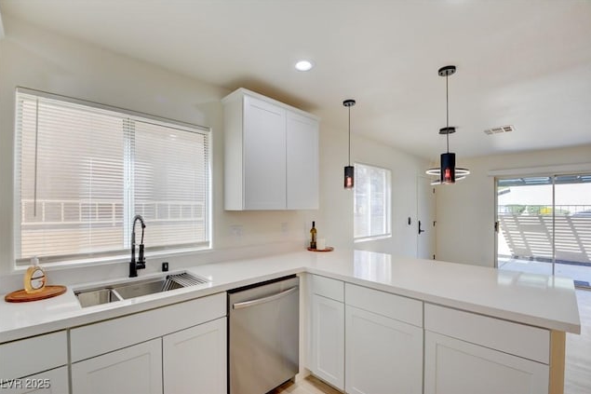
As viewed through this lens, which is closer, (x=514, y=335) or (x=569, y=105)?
(x=514, y=335)

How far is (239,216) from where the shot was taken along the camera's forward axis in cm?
246

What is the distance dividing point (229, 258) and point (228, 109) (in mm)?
1307

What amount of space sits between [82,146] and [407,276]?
230 cm

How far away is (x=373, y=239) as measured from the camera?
414cm

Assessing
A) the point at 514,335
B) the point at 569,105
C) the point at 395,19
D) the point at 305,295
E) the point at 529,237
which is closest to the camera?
the point at 514,335

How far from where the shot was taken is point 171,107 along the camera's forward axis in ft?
6.85

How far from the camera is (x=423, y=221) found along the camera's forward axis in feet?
18.1

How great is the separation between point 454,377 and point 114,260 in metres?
2.15

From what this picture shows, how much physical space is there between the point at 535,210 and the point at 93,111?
684 cm

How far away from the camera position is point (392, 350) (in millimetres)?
1632

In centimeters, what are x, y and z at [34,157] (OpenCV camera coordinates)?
(-153, -23, 157)

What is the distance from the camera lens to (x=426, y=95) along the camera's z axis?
253cm

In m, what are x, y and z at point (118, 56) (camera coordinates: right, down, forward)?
(-1.23, -0.97, 1.85)

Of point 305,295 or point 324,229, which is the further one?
point 324,229

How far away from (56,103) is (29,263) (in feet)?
3.17

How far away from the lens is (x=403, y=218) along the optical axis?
16.1 ft

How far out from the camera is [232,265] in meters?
2.17

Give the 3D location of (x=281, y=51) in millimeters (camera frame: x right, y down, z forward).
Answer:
(-96, -996, 1831)

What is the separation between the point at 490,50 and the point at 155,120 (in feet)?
7.92

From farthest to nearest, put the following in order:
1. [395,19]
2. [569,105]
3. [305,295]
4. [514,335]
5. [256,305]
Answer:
1. [569,105]
2. [305,295]
3. [256,305]
4. [395,19]
5. [514,335]

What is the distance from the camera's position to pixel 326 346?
2.01 meters
